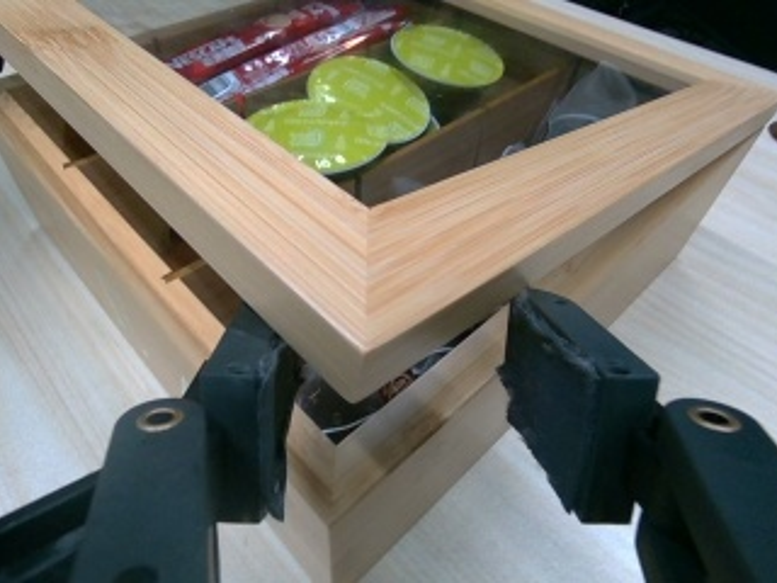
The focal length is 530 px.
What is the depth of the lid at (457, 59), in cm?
24.1
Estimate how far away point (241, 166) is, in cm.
9.6
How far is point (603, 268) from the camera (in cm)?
16.2
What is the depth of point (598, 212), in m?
0.10
